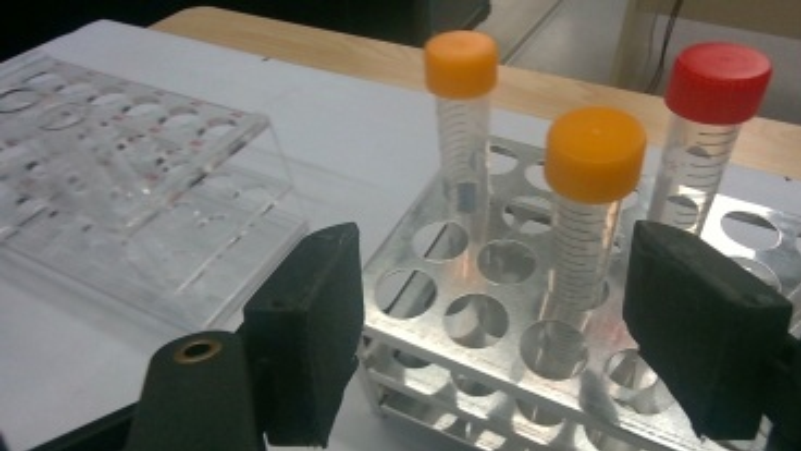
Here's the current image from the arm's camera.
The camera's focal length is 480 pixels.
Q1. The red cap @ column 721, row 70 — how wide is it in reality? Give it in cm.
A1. 2.0

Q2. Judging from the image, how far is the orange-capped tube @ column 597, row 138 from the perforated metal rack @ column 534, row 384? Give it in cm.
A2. 6.4

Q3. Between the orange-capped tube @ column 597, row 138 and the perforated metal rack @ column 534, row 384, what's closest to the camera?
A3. orange-capped tube

